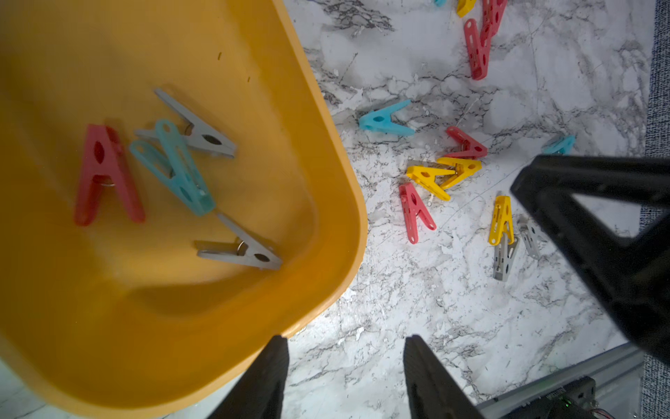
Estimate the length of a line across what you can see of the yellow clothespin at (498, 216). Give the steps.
Actual span ≈ 4.6 cm
Edges: (497, 196), (501, 238)
Span in pixels = sqrt((501 - 497)^2 + (238 - 196)^2) = 42 px
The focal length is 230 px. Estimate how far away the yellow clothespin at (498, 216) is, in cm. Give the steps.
Distance from the camera = focal length * actual span / span in pixels = 230 * 4.6 / 42 = 25.2 cm
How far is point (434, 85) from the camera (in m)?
0.235
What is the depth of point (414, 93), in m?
0.226
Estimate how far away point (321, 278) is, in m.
0.151
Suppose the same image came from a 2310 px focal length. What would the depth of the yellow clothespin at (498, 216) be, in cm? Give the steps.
Distance from the camera = focal length * actual span / span in pixels = 2310 * 4.6 / 42 = 253.0 cm
